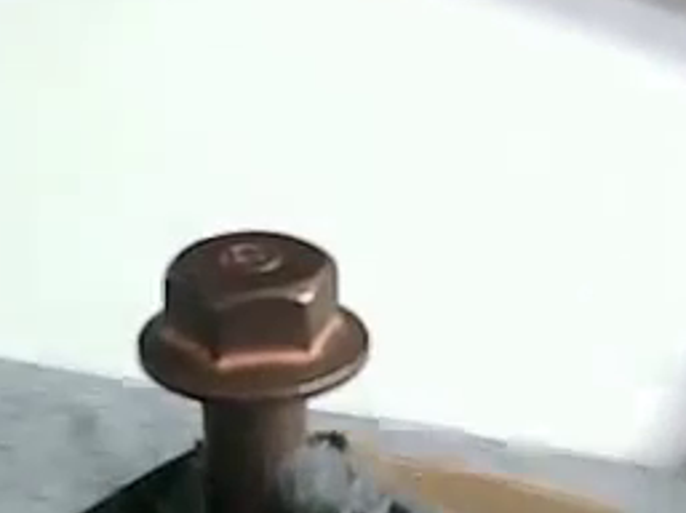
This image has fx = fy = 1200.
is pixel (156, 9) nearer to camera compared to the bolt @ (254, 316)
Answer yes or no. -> No.
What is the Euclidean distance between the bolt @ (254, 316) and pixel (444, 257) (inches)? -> 18.6 inches.
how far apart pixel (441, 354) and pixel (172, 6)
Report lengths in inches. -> 8.7 inches.
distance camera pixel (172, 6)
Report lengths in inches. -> 18.9 inches.
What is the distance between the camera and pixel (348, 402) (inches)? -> 23.1 inches.
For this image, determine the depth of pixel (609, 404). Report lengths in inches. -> 25.7 inches.
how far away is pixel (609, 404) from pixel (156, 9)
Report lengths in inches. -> 13.0 inches.
